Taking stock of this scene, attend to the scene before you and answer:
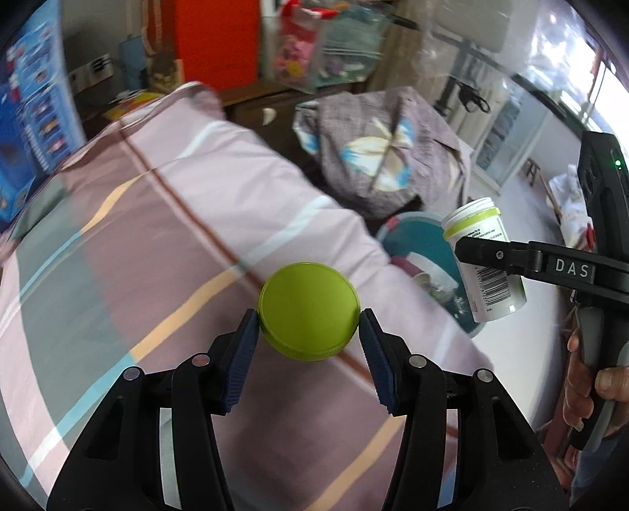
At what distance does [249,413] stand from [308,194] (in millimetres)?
227

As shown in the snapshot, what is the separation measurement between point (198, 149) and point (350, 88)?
2.092ft

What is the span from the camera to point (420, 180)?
1.264 feet

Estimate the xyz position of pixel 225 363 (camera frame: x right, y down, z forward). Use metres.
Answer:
(-0.028, 0.037, 0.074)

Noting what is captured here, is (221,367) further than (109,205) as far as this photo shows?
No

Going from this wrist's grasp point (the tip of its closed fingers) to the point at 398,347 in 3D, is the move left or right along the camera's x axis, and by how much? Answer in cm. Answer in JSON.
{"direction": "right", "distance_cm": 3.5}

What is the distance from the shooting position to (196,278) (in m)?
0.21

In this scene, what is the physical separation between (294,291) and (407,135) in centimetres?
39.1

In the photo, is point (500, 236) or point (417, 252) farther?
point (417, 252)

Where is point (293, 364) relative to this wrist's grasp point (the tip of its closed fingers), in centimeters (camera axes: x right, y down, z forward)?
(-1.1, 5.5, 5.4)

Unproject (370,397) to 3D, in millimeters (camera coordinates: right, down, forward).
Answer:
(53, 120, 173)

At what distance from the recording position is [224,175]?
26.6 centimetres

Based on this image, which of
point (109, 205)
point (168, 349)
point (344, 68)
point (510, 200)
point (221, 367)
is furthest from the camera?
point (510, 200)

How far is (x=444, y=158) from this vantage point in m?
0.45

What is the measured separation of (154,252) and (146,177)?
114mm

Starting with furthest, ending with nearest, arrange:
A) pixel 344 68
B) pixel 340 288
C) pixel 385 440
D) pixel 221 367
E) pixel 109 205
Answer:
pixel 344 68
pixel 109 205
pixel 385 440
pixel 340 288
pixel 221 367

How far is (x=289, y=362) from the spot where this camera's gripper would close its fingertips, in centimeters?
7.7

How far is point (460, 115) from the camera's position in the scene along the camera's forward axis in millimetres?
1016

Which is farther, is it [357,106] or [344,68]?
[344,68]

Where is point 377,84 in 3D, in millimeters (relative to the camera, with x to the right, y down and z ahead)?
(319, -778, 869)

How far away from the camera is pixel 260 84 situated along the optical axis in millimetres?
489

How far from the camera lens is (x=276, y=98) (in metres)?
0.50

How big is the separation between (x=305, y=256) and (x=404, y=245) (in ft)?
0.92

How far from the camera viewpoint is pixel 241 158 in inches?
10.59

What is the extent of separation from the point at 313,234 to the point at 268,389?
0.521 ft

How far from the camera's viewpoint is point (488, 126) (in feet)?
3.21

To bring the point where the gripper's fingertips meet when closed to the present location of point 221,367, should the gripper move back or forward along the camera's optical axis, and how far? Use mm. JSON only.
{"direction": "back", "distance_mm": 59}
